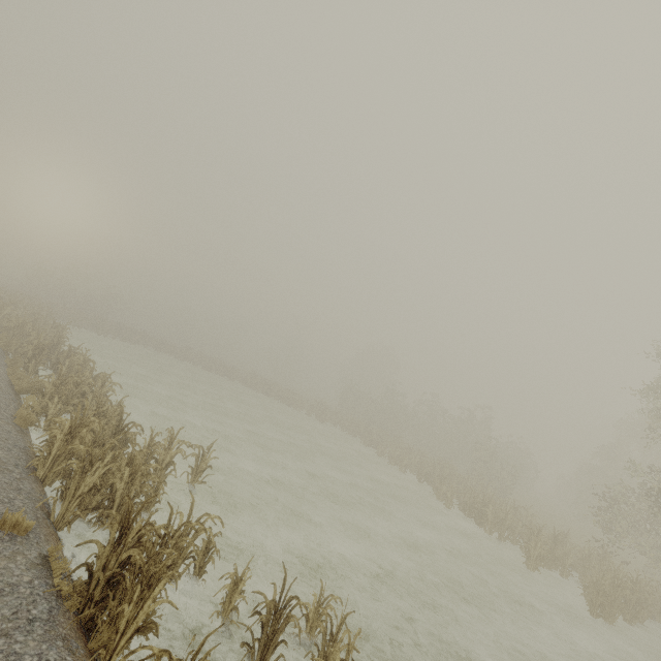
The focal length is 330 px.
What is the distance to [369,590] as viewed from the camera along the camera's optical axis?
8.34 metres

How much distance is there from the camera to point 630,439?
1065 inches

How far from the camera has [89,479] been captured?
19.2 feet

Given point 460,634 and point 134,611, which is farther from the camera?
point 460,634

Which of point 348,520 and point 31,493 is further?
point 348,520

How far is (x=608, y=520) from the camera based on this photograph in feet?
49.1

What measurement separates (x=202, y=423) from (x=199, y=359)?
84.7 ft

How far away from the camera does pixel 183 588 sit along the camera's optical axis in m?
6.18

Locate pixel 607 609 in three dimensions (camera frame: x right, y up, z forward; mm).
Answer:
(9230, -9298, 11000)

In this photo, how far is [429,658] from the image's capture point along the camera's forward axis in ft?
22.1

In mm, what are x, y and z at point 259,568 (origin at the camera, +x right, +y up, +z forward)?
(-1627, -5476, 7602)

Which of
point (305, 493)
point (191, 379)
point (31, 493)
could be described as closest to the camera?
point (31, 493)

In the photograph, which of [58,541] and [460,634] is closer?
[58,541]

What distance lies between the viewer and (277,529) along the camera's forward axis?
9.70 metres

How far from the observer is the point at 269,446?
746 inches

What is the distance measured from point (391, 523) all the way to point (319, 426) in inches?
798

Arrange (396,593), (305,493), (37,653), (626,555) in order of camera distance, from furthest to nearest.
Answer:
(626,555)
(305,493)
(396,593)
(37,653)

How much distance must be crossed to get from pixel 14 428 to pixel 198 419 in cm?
1133

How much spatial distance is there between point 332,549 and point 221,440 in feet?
29.3

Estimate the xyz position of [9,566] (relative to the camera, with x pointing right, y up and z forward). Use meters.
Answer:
(-3.99, -2.94, 4.11)

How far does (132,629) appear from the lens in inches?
159
